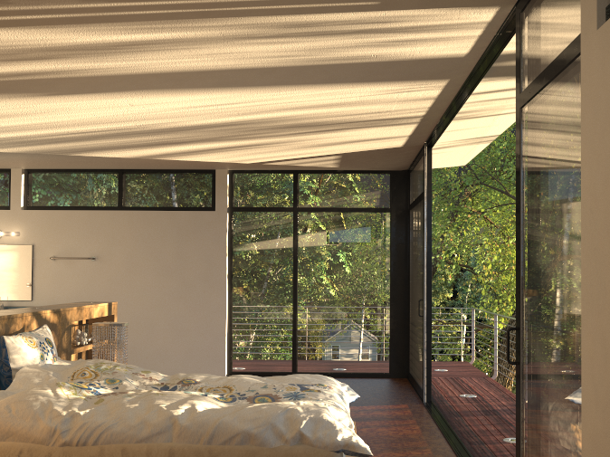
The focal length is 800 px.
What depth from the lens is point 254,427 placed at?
11.8 feet

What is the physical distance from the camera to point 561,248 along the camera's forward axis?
9.50ft

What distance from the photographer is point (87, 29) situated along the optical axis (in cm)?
322

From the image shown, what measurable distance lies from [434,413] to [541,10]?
14.9 ft

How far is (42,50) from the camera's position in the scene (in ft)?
11.1

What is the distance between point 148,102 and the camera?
4.54m

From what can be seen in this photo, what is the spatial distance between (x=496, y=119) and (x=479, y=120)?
208mm

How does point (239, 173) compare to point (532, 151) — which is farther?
point (239, 173)

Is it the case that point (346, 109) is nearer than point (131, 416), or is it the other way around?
point (131, 416)

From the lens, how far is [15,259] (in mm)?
9625

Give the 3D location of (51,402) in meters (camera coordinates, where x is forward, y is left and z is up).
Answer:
(3.76, 1.19, -0.81)

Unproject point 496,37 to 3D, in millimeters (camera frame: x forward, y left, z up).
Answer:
(4201, -1006, 1001)

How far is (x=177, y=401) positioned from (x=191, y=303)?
568 cm

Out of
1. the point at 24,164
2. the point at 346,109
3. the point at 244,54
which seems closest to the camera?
the point at 244,54

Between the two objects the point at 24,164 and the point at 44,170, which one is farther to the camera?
the point at 44,170

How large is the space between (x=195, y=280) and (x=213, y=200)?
0.98 metres

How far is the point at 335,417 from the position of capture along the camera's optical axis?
384 cm

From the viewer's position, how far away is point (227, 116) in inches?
204

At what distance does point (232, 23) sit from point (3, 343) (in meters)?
2.36

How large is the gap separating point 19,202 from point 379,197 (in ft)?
14.1

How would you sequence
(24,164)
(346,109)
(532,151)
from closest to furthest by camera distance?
(532,151), (346,109), (24,164)

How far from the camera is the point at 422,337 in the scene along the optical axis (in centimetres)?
781

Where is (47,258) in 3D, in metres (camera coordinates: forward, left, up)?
(9.63, 3.07, -0.36)
